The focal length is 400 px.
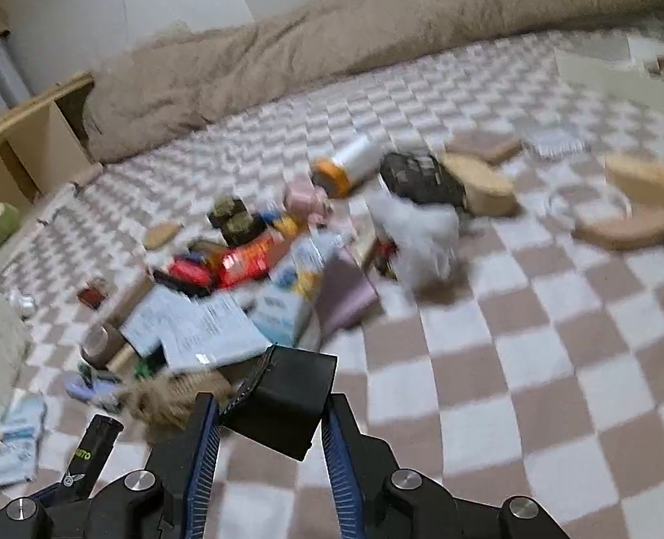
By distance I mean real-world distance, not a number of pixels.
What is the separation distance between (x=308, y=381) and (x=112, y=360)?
10.95 inches

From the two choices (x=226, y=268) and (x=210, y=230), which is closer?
(x=226, y=268)

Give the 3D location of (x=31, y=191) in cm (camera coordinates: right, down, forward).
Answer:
(-96.3, -28.2, 102.0)

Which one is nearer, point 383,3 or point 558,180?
point 558,180

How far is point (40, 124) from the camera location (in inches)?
35.68

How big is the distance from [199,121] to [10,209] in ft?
1.79

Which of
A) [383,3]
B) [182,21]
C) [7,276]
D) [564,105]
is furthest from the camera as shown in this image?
[182,21]

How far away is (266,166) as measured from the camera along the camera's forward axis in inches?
23.17

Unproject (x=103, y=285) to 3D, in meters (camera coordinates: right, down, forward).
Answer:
(-0.295, 0.016, 0.459)

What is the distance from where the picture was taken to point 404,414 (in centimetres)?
20.1

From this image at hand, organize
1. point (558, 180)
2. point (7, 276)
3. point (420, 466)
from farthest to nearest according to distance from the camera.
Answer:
1. point (7, 276)
2. point (558, 180)
3. point (420, 466)

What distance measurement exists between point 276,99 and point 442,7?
1.568 feet

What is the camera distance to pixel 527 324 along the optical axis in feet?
0.72

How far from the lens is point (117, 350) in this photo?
31.5 centimetres

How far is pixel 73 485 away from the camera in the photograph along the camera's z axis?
0.427 feet

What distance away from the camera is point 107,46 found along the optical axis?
1.08 m

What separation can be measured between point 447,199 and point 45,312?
1.707 ft

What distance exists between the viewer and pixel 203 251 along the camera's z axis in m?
0.43

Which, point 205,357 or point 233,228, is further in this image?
point 233,228

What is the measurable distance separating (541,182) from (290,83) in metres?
0.75

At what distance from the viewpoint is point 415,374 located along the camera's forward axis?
0.22 meters

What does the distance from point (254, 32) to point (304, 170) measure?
69.1 cm

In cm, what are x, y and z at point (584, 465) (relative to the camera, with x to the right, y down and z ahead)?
(12.0, 8.4, 14.1)
